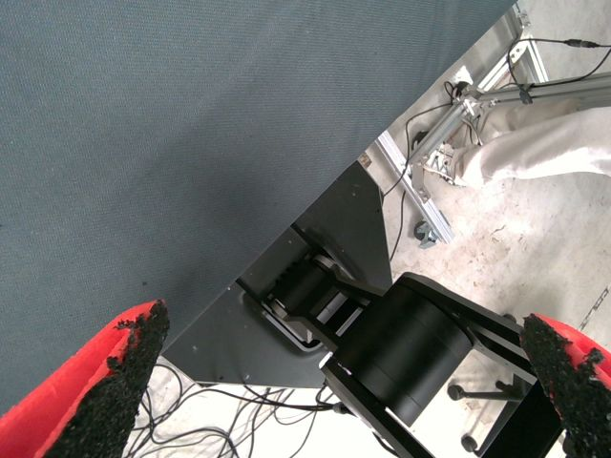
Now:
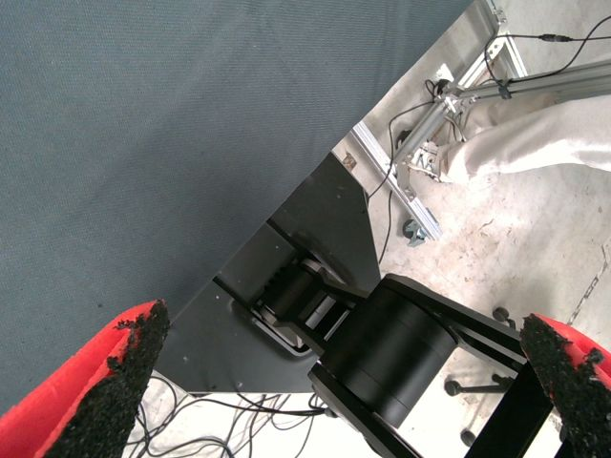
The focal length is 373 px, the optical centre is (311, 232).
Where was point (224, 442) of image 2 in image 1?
[227, 433]
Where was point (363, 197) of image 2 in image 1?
[378, 195]
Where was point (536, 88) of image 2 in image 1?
[558, 93]
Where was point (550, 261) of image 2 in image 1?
[560, 270]
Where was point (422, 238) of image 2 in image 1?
[433, 240]
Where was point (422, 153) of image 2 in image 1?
[438, 155]
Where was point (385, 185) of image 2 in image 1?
[399, 185]
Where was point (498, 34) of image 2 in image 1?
[521, 38]
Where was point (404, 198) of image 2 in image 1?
[417, 200]
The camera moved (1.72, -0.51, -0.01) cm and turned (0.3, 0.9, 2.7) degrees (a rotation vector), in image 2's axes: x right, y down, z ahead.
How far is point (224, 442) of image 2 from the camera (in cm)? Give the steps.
Same point in image 1: (227, 433)
Lens distortion: small
With the camera's turn undone = (227, 433) rotated by (-0.3, -0.9, -2.7) degrees = (230, 440)
Parallax in x = 230 − 224 = 6 px, too small to triangulate
Depth ≈ 113.3 cm
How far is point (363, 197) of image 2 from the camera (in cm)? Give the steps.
Same point in image 1: (378, 195)
Lens distortion: small
With the camera's turn undone = (378, 195) rotated by (-0.3, -0.9, -2.7) degrees = (370, 194)
Parallax in x = 370 − 363 = 7 px, too small to triangulate
Depth ≈ 91.4 cm
